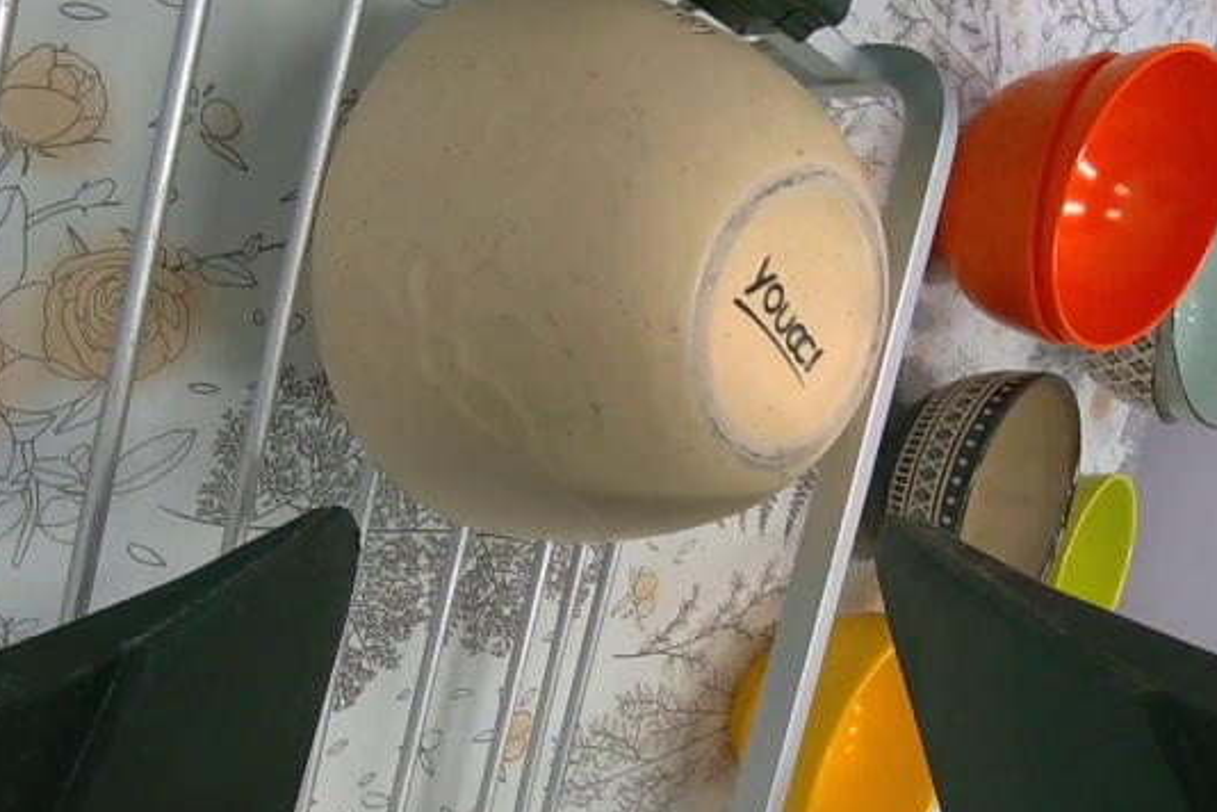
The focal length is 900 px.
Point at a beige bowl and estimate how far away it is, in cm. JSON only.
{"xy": [602, 268], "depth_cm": 12.6}
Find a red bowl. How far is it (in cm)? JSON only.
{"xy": [1149, 142], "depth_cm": 34.9}
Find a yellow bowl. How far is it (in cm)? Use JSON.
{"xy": [860, 799], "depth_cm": 36.5}
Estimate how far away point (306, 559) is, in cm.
13.0
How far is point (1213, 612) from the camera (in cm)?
66.6
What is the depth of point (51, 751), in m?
0.073
